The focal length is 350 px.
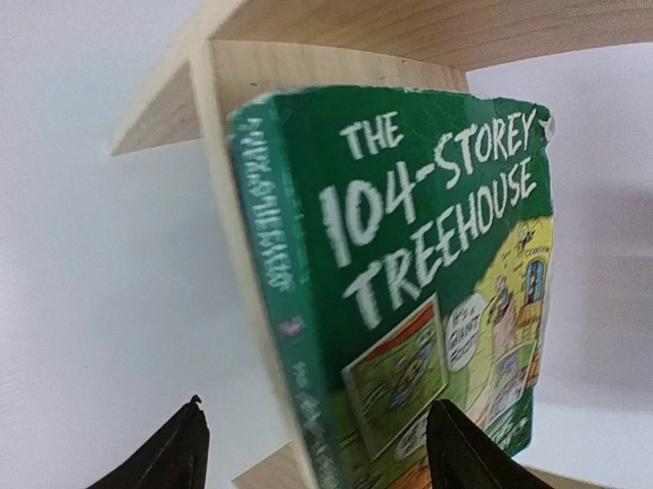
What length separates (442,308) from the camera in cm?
10.0

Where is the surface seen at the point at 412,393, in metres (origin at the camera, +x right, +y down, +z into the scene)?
(0.028, 0.045, 0.097)

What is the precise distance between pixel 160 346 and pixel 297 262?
0.910 ft

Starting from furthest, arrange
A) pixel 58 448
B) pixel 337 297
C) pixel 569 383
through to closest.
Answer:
pixel 569 383
pixel 58 448
pixel 337 297

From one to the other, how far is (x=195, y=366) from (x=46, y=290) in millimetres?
159

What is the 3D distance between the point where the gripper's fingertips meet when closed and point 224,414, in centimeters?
29.4

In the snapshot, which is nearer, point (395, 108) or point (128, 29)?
point (395, 108)

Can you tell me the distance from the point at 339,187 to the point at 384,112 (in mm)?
23

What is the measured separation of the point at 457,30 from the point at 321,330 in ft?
0.452

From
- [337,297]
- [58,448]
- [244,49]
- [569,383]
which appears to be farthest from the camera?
[569,383]

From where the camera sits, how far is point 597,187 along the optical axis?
28.3 cm

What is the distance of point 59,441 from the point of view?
0.220 meters

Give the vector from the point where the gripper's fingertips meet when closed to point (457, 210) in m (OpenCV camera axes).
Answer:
(0.042, -0.063, 0.006)

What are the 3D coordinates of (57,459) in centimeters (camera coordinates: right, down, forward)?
(-23.9, 19.7, 21.6)

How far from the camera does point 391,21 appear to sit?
0.112 meters

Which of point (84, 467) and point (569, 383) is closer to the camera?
point (84, 467)

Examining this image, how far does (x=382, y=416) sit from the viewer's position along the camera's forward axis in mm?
90

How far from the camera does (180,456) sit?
0.076 meters

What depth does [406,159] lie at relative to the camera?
0.279ft

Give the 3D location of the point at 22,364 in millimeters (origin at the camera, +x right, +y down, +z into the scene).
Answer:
(-244, 98, 206)

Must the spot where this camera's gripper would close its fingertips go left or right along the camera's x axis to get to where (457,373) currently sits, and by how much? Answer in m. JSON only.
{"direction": "right", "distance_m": 0.049}

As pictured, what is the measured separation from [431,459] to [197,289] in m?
0.273

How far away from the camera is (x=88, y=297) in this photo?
0.248 metres

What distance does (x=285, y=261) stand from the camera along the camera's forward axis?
0.244ft

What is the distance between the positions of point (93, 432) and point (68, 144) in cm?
25.5

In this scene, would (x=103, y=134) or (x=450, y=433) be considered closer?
(x=450, y=433)

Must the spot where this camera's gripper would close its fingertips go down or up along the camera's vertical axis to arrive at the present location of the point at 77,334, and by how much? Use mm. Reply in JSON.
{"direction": "down", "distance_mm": 23}
